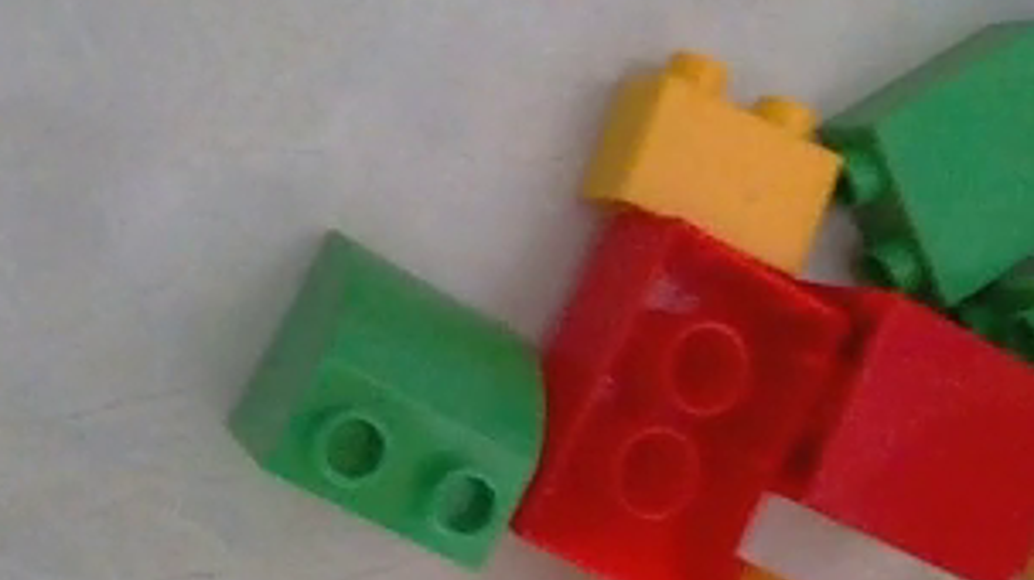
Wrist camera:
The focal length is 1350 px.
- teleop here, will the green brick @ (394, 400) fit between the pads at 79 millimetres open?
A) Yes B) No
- A) Yes
